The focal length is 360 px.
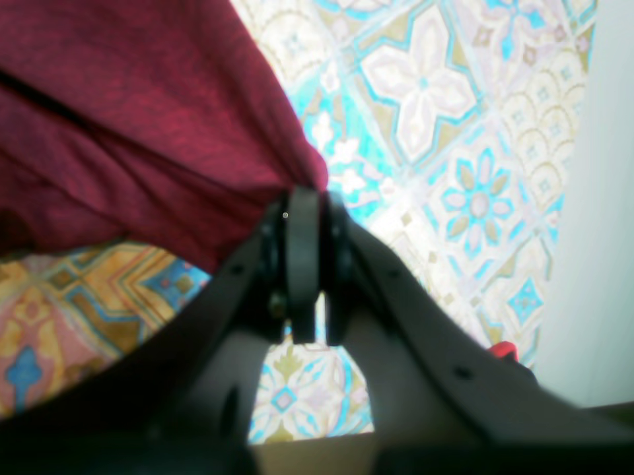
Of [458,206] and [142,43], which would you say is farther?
[458,206]

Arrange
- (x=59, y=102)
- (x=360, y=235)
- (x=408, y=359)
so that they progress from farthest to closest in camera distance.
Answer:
(x=59, y=102)
(x=360, y=235)
(x=408, y=359)

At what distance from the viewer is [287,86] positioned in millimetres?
185

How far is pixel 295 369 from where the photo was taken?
8.00 inches

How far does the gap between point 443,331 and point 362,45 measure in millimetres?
181

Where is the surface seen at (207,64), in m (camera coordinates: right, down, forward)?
(-0.044, -0.069, 0.143)

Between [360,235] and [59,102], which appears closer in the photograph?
[360,235]

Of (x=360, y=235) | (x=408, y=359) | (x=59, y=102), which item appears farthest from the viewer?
(x=59, y=102)

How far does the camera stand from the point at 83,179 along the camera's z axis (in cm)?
13.8

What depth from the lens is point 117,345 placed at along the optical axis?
0.165 m

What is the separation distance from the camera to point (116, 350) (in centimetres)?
16.5

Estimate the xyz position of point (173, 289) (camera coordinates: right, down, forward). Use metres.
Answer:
(-0.069, 0.025, 0.172)

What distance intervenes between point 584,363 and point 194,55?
37.3 centimetres

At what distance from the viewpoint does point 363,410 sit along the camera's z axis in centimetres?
22.3

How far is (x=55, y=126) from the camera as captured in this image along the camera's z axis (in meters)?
0.134

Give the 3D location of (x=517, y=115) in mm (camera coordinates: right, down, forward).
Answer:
(138, -84, 251)

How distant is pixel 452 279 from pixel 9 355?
0.239 metres

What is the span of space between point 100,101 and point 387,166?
14.7 cm

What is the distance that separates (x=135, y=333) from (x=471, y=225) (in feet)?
0.687

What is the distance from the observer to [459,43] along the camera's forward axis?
0.225 meters

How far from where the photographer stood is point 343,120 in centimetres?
20.0

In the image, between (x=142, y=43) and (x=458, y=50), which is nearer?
(x=142, y=43)

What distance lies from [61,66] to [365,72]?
0.143 m
